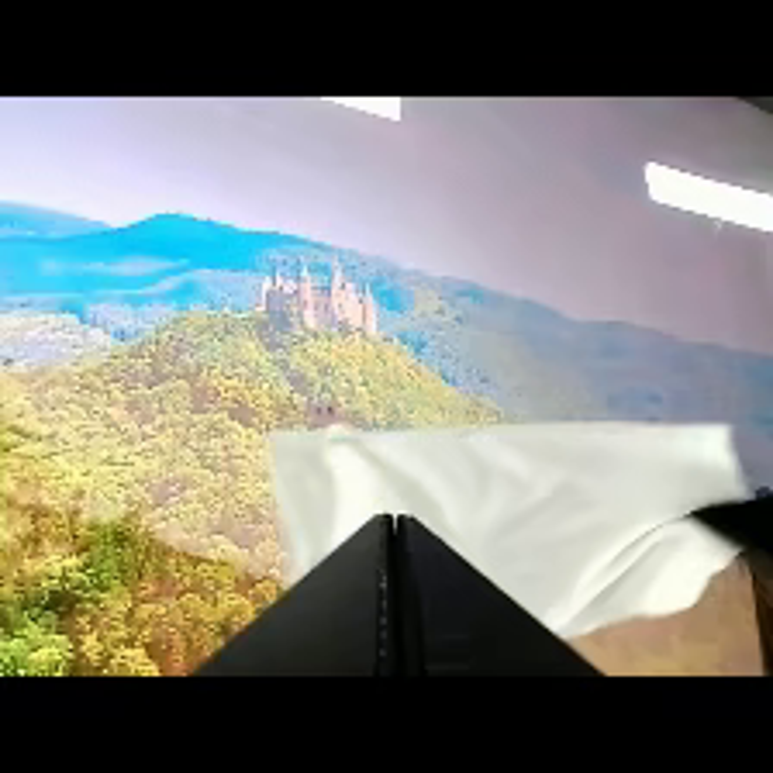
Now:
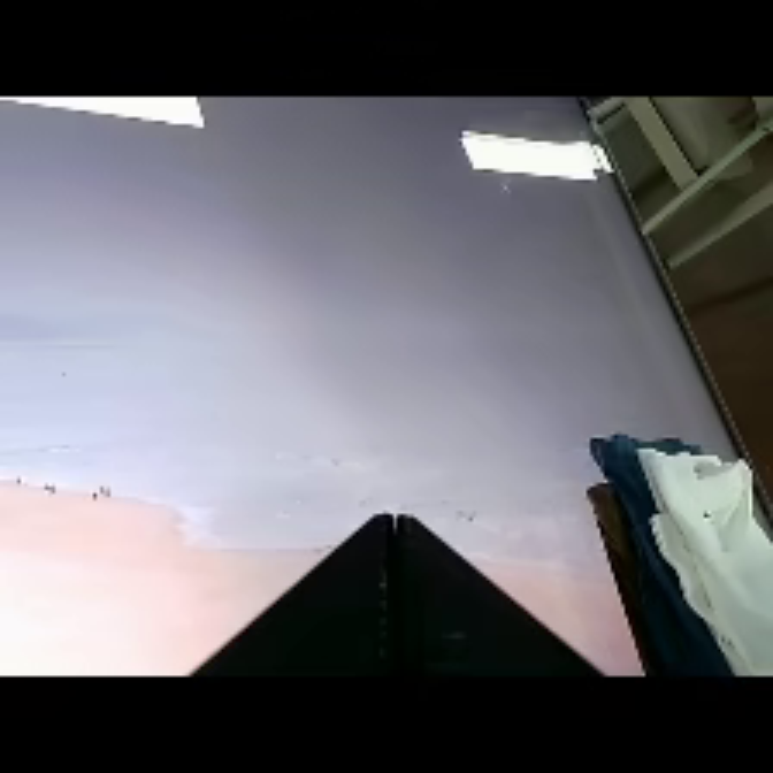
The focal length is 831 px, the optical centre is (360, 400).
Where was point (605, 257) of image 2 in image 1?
out of view
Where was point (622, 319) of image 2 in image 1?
out of view
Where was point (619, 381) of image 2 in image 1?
out of view
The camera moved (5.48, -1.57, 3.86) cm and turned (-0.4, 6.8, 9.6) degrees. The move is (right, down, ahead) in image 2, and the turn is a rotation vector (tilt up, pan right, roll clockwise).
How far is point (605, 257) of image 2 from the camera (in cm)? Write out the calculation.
In image 1: out of view, so can't triangulate
Depth by eye: about 113.6 cm
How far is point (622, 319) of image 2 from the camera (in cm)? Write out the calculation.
In image 1: out of view, so can't triangulate
Depth by eye: about 108.1 cm
